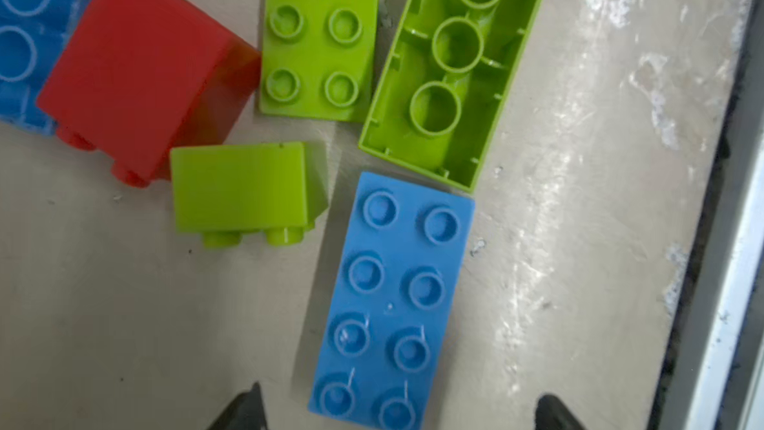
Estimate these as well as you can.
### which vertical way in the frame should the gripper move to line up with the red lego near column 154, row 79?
up

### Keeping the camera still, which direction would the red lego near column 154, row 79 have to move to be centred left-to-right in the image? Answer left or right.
right

